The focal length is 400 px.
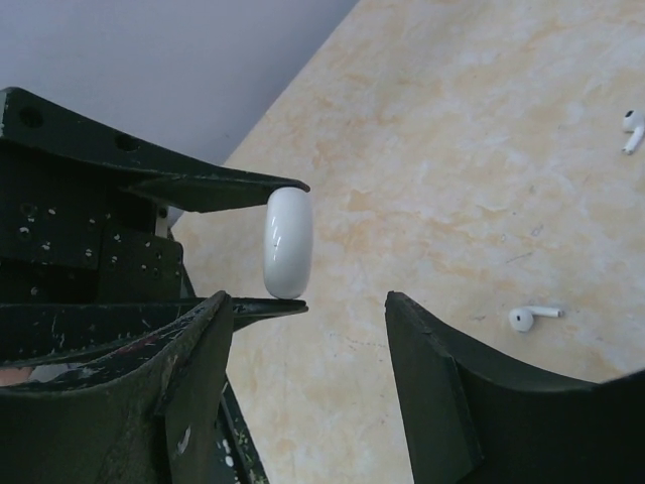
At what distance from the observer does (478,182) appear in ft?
1.16

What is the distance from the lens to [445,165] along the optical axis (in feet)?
1.26

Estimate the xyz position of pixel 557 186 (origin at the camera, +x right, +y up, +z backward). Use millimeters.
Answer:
(185, 47, -308)

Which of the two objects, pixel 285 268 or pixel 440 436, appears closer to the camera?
pixel 440 436

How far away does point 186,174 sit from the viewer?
169 millimetres

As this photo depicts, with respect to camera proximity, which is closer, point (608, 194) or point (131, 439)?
point (131, 439)

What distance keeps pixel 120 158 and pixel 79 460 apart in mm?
131

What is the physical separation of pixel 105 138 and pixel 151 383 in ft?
0.40

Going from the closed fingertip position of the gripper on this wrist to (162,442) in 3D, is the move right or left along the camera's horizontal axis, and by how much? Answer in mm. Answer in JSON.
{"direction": "left", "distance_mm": 28}

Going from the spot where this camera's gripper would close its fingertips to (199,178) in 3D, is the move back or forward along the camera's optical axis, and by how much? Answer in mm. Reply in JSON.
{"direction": "forward", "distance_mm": 22}

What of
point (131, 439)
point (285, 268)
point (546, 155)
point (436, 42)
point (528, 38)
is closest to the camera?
point (131, 439)

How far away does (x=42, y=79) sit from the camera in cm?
56.8

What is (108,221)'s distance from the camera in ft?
0.58

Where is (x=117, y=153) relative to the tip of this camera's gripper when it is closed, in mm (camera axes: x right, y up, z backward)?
(-79, 57, -10)

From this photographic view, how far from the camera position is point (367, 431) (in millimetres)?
314

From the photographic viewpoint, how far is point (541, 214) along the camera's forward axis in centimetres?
30.6

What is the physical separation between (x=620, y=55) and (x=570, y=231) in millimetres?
166

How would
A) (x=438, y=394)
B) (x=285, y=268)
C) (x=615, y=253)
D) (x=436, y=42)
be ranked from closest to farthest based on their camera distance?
(x=438, y=394)
(x=285, y=268)
(x=615, y=253)
(x=436, y=42)

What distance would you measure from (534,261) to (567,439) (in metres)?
0.28

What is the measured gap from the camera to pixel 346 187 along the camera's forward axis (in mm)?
461

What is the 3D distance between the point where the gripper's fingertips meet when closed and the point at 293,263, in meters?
0.02

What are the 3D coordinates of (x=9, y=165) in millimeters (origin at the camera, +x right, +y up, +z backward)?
(-115, 29, -143)

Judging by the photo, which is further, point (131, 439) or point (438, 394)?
point (438, 394)

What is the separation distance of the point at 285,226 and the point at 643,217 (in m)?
0.25

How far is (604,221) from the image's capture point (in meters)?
0.28

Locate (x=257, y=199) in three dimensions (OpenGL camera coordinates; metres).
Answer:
(-0.032, 0.022, -0.192)

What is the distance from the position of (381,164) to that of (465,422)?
393mm
